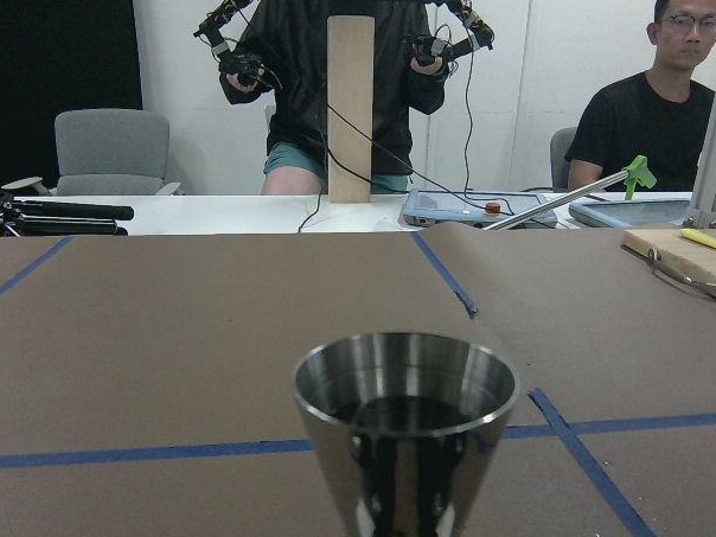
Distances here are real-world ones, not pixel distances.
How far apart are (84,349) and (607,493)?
0.34 metres

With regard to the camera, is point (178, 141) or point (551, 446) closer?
point (551, 446)

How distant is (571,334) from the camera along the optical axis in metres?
0.42

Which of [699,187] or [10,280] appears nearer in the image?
[10,280]

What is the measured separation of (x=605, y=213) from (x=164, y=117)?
1668 millimetres

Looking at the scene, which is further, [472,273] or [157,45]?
[157,45]

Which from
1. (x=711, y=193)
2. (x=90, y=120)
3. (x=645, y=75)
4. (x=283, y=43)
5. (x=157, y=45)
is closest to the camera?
(x=711, y=193)

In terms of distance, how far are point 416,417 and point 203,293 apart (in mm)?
336

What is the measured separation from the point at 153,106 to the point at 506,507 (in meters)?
2.41

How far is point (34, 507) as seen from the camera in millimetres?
249

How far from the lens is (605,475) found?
27.5cm

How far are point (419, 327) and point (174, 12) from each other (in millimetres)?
2218

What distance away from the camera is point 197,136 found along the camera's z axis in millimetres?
2396

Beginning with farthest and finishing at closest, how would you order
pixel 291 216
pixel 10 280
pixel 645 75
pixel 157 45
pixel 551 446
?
pixel 157 45, pixel 645 75, pixel 291 216, pixel 10 280, pixel 551 446

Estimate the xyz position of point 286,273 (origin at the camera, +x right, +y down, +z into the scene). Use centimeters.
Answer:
(-7.0, 0.5, 53.7)

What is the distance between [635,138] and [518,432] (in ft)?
5.39

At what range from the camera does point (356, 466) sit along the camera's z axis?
15.5cm

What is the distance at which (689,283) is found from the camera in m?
0.52

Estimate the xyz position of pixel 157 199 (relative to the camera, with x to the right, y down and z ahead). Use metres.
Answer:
(-0.461, -0.158, 1.267)

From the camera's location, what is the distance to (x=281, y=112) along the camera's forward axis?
1.61m

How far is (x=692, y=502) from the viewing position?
10.19 inches

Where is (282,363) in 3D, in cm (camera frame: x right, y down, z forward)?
(-5.1, 6.5, 37.5)

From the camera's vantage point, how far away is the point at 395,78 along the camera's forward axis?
5.119 feet
